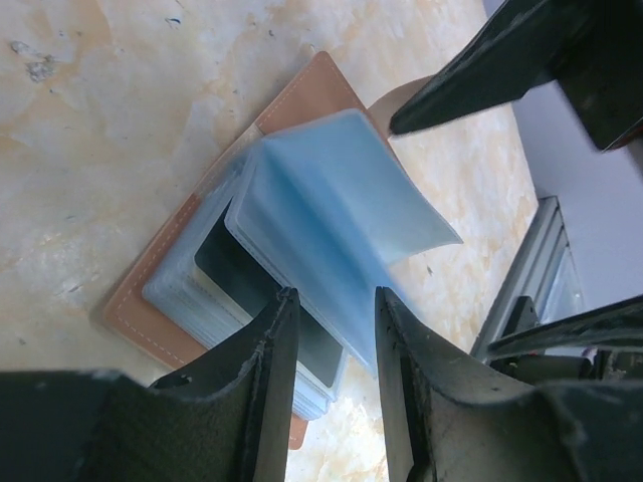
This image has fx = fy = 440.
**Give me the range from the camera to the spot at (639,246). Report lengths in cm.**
55 cm.

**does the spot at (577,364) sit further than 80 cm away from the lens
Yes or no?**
No.

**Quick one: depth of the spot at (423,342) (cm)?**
9 cm.

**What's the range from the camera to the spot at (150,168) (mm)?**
160 mm.

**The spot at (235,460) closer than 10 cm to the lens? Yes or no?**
Yes.

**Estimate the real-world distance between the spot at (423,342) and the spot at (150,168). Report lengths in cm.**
12 cm.

